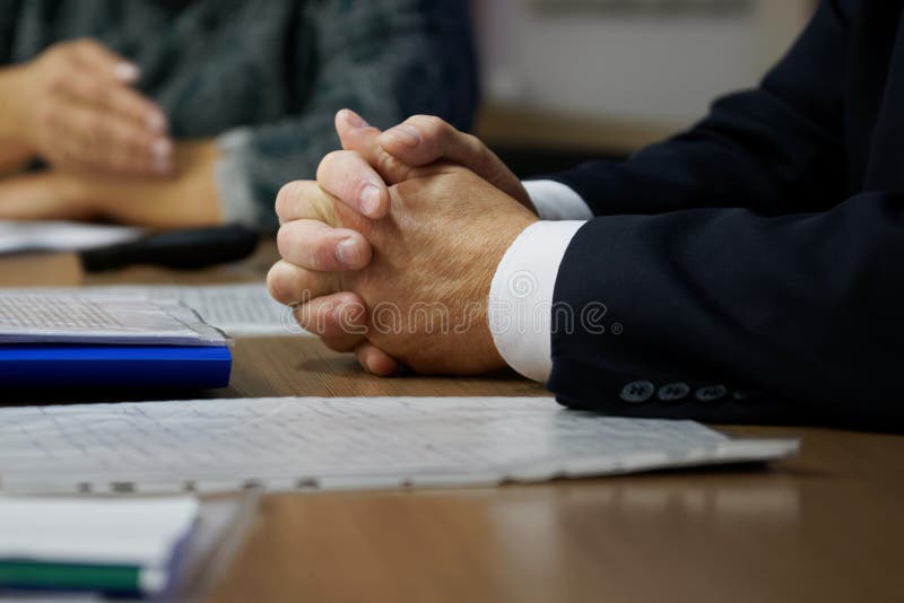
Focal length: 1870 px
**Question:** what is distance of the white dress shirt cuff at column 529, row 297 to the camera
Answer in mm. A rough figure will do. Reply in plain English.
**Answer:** The depth is 838 millimeters.

